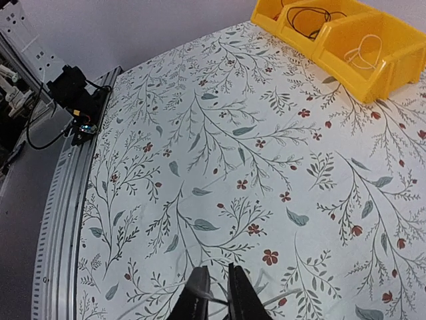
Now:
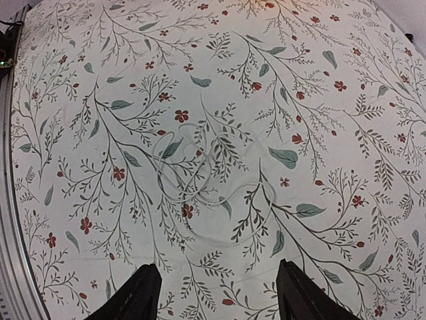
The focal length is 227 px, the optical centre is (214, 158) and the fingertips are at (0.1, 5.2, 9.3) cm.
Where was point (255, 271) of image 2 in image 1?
out of view
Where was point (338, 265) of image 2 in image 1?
out of view
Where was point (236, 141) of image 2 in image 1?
[324, 296]
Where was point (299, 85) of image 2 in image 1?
[402, 230]
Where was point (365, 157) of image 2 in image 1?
out of view
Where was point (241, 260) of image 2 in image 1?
out of view
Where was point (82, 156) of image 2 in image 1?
[155, 269]
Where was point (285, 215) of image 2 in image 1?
out of view
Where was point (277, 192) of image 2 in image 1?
out of view
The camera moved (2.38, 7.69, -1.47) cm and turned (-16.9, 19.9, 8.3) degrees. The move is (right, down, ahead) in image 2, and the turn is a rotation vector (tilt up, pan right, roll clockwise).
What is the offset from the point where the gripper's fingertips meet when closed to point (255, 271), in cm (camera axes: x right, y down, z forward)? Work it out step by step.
Same point in image 1: out of view, so can't triangulate
Depth ≈ 20.1 cm
Right of the camera ≈ 4.0 cm
Down from the camera ≈ 10.9 cm
From the fingertips = (right, down, depth) - fingertips = (4.0, 10.9, 20.1) - (0.1, 5.2, 9.3) = (3.9, 5.7, 10.8) cm
Would closing now pinch that exact spot? no
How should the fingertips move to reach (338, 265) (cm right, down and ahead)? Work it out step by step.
Same point in image 1: out of view, so can't triangulate
Depth ≈ 19.3 cm
Right of the camera ≈ 12.9 cm
Down from the camera ≈ 11.1 cm
From the fingertips = (right, down, depth) - fingertips = (12.9, 11.1, 19.3) - (0.1, 5.2, 9.3) = (12.8, 5.9, 10.0) cm
Would closing now pinch that exact spot? no
